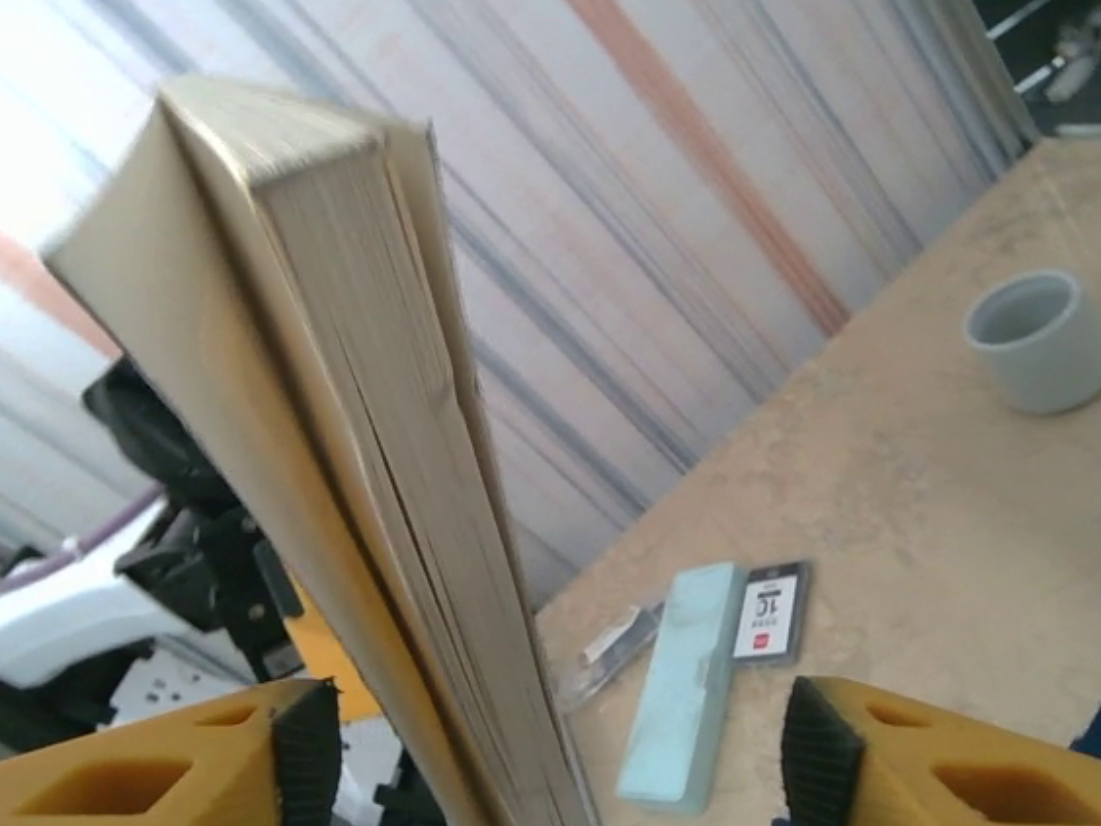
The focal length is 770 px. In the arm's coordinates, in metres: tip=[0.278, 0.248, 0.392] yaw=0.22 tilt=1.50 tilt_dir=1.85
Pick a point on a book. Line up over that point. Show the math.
Book: pixel (332, 448)
Spot straight below the gripper: (571, 727)
Error right in the picture ~ 0.009 m, after correcting for the viewing angle (in raw pixels, the point is left of the landing spot)
Error up in the picture ~ -0.001 m
Picture right, in the arm's axes = (cos(yaw), sin(yaw)) = (cos(0.22), sin(0.22)) = (0.976, 0.218)
Picture up, in the arm's axes = (-sin(yaw), cos(yaw)) = (-0.218, 0.976)
Move = error right * picture right + error up * picture up = 0.009 * (0.976, 0.218) + (-0.001) * (-0.218, 0.976) = (0.009, 0.001) m
Goal = tip + move = (0.278, 0.248) + (0.009, 0.001) = (0.287, 0.249) m
Distance to move = sqrt(0.009**2 + 0.001**2) = 0.009 m
Lined up already (within 0.02 m)? 0.009 < 0.02, so yes
